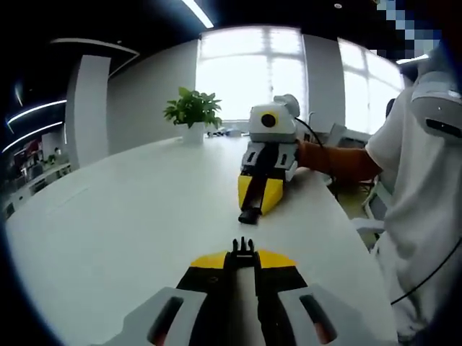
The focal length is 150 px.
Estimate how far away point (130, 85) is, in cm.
197.7
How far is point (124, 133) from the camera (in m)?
2.347
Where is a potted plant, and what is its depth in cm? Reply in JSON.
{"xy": [193, 112], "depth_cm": 76.9}
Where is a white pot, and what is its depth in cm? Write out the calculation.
Position in the image: (193, 136)
Endpoints: (182, 135), (204, 132)
Apparent size = sqrt((204 - 182)^2 + (135 - 132)^2) = 22 px
True size: about 13.1 cm
Distance = focal length * true size / apparent size = 150 * 13.1 / 22 = 89.3 cm
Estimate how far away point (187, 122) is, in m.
0.749
